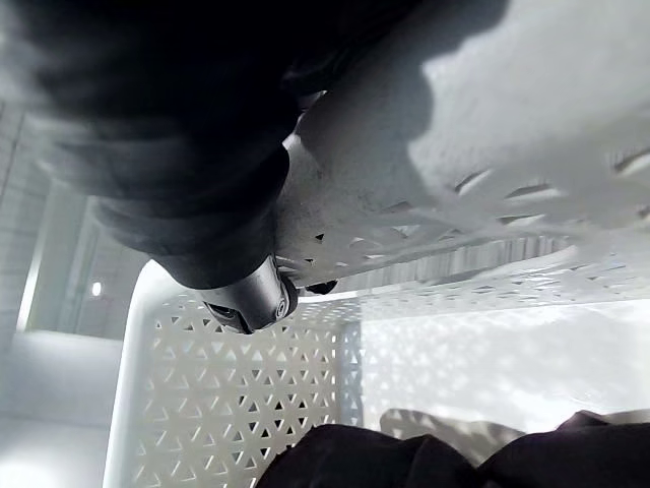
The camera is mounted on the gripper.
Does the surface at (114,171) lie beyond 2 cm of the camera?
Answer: yes
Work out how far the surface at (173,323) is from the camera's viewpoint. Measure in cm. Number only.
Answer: 19.1
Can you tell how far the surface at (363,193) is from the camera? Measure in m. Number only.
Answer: 0.068
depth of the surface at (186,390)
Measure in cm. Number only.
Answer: 19.8
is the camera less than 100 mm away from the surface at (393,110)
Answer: yes
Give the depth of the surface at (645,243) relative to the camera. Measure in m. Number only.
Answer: 0.086
